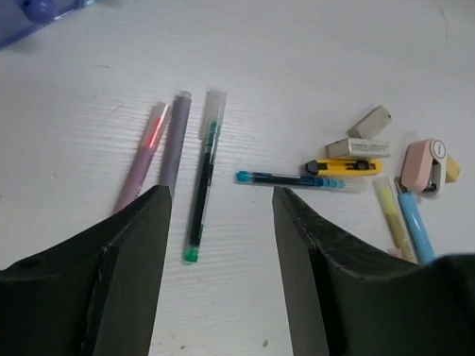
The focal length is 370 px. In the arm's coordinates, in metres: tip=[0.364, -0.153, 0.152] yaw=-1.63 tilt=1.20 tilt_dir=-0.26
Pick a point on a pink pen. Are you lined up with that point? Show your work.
Pink pen: at (145, 158)
Going straight down, the gripper lands at: (139, 219)
Offset right in the image ≈ 0.000 m
Offset up in the image ≈ 0.045 m
Image right, in the arm's axes = (cos(yaw), sin(yaw)) = (cos(-1.63), sin(-1.63)) = (-0.059, -0.998)
Image up, in the arm's axes = (-sin(yaw), cos(yaw)) = (0.998, -0.059)
Move = offset right × image right + offset up × image up = 0.000 × (-0.059, -0.998) + 0.045 × (0.998, -0.059) = (0.045, -0.003) m
Target = tip + move = (0.364, -0.153) + (0.045, -0.003) = (0.409, -0.156) m
Length of the move = √(0.045² + (-0.003)²) = 0.045 m
Lined up (within 0.02 m)? 0.045 ≥ 0.02, so no
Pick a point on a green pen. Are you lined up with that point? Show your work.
Green pen: at (202, 177)
Going straight down, the gripper lands at: (139, 219)
Offset right in the image ≈ 0.046 m
Offset up in the image ≈ 0.035 m
Image right, in the arm's axes = (cos(yaw), sin(yaw)) = (cos(-1.63), sin(-1.63)) = (-0.059, -0.998)
Image up, in the arm's axes = (-sin(yaw), cos(yaw)) = (0.998, -0.059)
Move = offset right × image right + offset up × image up = 0.046 × (-0.059, -0.998) + 0.035 × (0.998, -0.059) = (0.032, -0.048) m
Target = tip + move = (0.364, -0.153) + (0.032, -0.048) = (0.396, -0.201) m
Length of the move = √(0.032² + (-0.048)²) = 0.058 m
Lined up (within 0.02 m)? 0.058 ≥ 0.02, so no
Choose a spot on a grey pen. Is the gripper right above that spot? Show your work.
Grey pen: at (173, 144)
Going straight down, the gripper lands at: (139, 219)
Offset right in the image ≈ 0.021 m
Offset up in the image ≈ 0.058 m
Image right, in the arm's axes = (cos(yaw), sin(yaw)) = (cos(-1.63), sin(-1.63)) = (-0.059, -0.998)
Image up, in the arm's axes = (-sin(yaw), cos(yaw)) = (0.998, -0.059)
Move = offset right × image right + offset up × image up = 0.021 × (-0.059, -0.998) + 0.058 × (0.998, -0.059) = (0.057, -0.024) m
Target = tip + move = (0.364, -0.153) + (0.057, -0.024) = (0.421, -0.177) m
Length of the move = √(0.057² + (-0.024)²) = 0.062 m
Lined up (within 0.02 m)? 0.062 ≥ 0.02, so no
